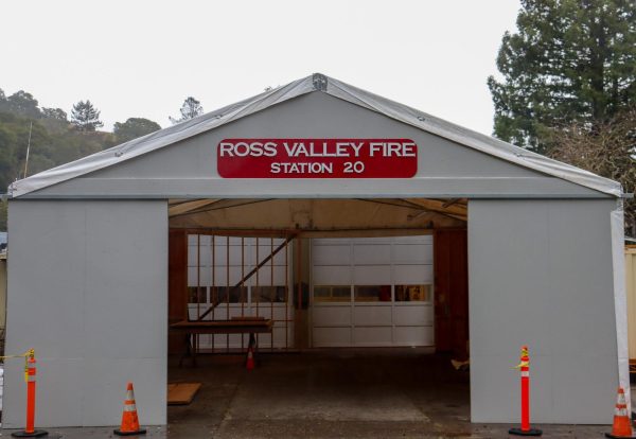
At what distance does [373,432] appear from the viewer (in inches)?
356

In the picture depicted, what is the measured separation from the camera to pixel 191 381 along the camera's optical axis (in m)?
13.2

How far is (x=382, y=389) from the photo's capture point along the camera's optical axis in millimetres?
12102

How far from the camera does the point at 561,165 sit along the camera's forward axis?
31.3 ft

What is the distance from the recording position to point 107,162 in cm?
939

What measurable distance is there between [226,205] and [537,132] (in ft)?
69.4

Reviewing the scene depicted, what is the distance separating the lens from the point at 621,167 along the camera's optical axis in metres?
26.2

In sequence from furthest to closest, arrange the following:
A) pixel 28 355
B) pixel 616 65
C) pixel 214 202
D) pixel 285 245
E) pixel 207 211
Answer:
1. pixel 616 65
2. pixel 285 245
3. pixel 207 211
4. pixel 214 202
5. pixel 28 355

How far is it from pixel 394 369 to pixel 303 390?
2893 millimetres

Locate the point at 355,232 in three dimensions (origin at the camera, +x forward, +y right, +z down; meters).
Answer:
(15.92, 0.82, 0.29)

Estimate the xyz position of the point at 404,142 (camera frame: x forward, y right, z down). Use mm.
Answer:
(9539, 1134, -1009)

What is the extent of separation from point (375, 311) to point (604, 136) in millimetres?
12785

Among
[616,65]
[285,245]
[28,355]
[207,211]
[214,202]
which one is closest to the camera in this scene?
[28,355]

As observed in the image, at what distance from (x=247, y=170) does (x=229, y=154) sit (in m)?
0.31

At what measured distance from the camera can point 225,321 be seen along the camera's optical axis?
50.2ft

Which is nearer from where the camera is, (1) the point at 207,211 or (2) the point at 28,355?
(2) the point at 28,355

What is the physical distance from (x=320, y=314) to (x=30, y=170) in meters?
47.2

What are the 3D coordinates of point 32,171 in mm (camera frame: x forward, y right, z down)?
(60000, -23582, -3981)

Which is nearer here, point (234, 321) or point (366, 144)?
point (366, 144)

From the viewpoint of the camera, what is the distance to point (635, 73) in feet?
95.9

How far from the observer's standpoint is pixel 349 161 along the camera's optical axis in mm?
9508

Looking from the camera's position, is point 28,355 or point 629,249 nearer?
point 28,355

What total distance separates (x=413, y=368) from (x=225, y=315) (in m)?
5.02
